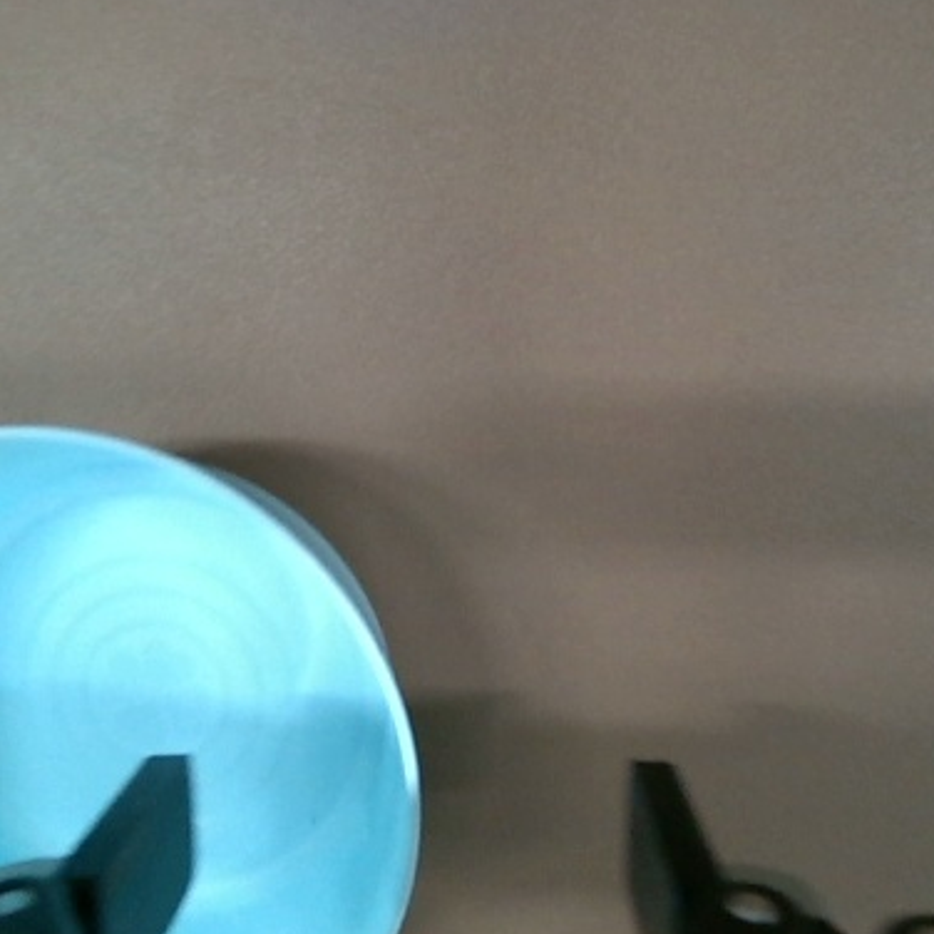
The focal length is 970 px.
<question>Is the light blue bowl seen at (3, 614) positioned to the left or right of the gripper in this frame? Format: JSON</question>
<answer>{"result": "left"}</answer>
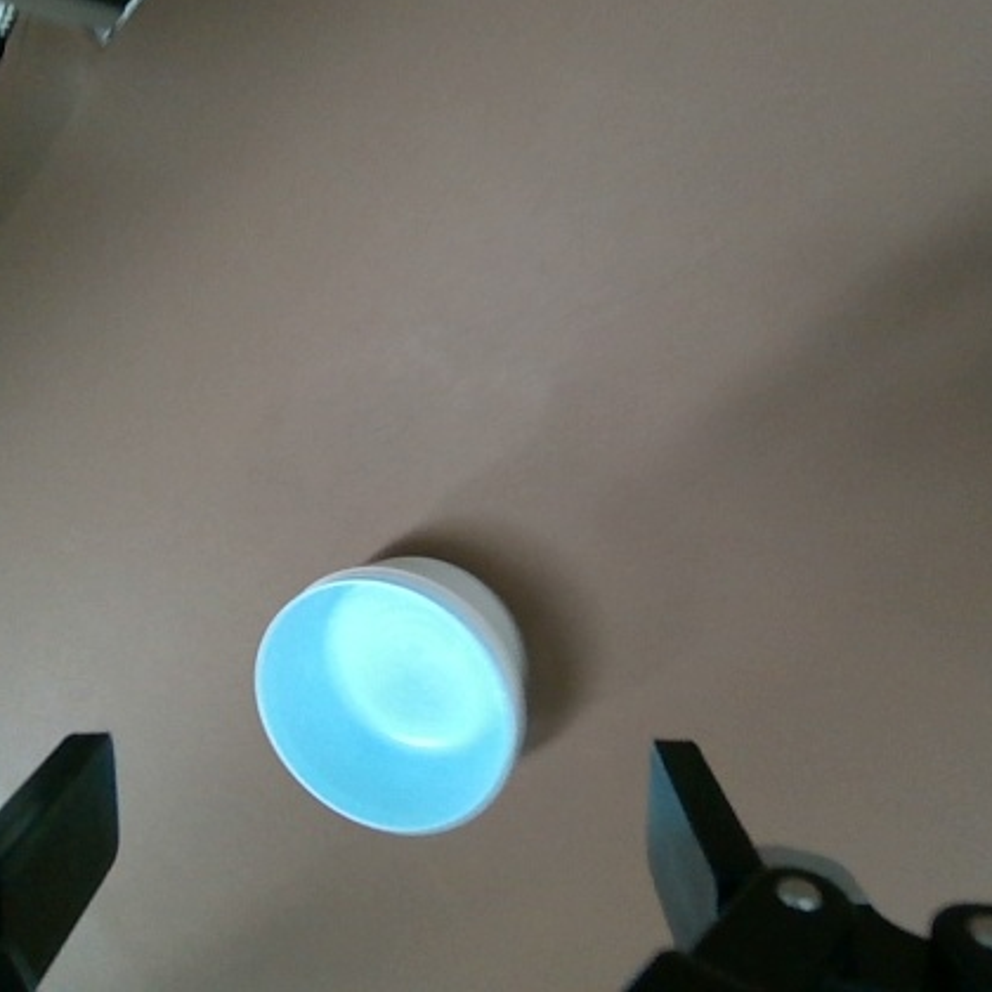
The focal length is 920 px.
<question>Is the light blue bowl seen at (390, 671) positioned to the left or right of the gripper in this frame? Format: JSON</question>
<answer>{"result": "left"}</answer>
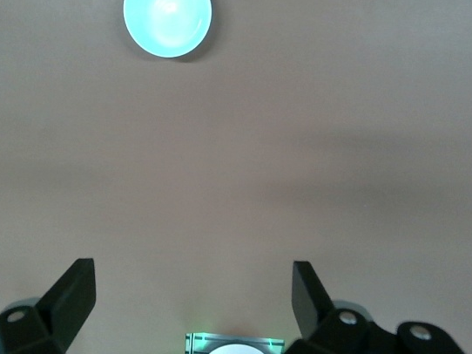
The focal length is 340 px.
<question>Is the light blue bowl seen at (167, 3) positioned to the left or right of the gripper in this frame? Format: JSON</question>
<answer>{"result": "left"}</answer>
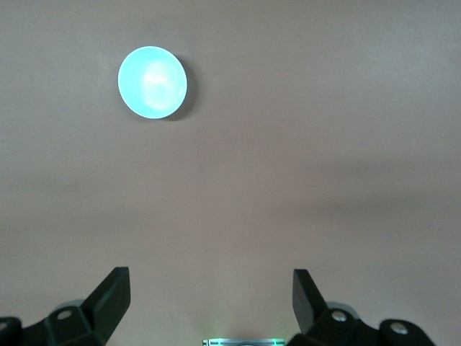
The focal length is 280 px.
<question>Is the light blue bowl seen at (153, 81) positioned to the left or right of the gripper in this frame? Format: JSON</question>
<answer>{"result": "left"}</answer>
